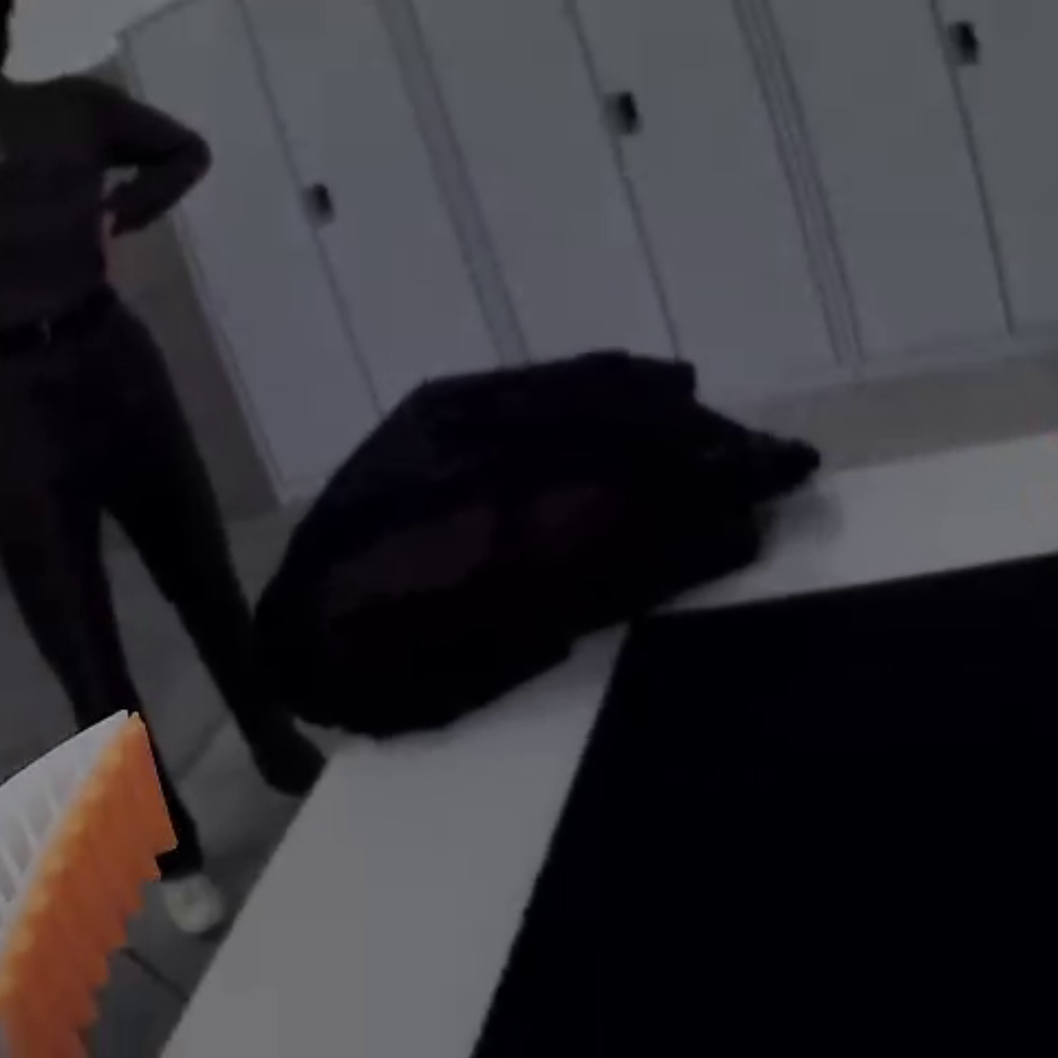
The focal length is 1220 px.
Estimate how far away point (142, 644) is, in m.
3.35
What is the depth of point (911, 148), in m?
3.22
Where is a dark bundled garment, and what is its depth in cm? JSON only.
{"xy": [503, 530], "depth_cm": 81.9}
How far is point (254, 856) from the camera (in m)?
2.12
